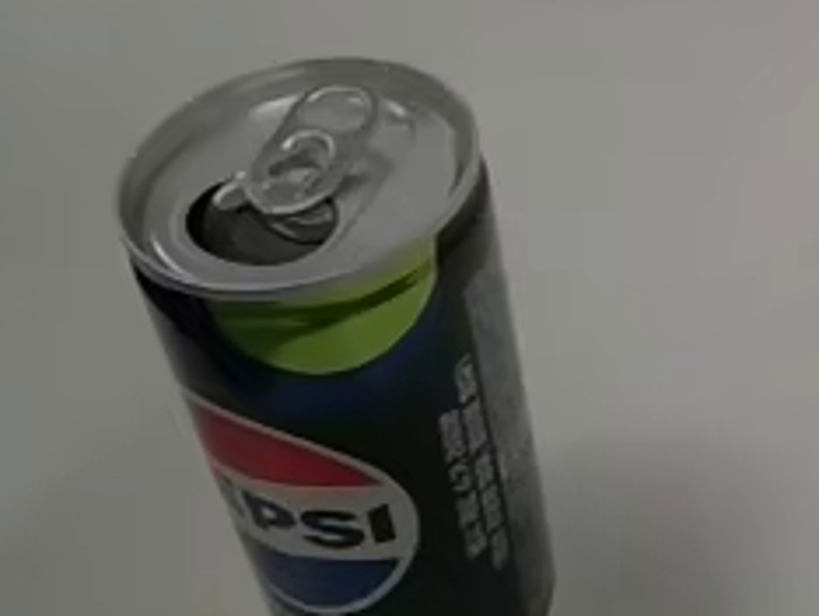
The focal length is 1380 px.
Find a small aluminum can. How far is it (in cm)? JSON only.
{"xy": [344, 428], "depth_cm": 18.6}
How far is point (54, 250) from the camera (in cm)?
35.1
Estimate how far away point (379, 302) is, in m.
0.176
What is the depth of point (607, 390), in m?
0.283
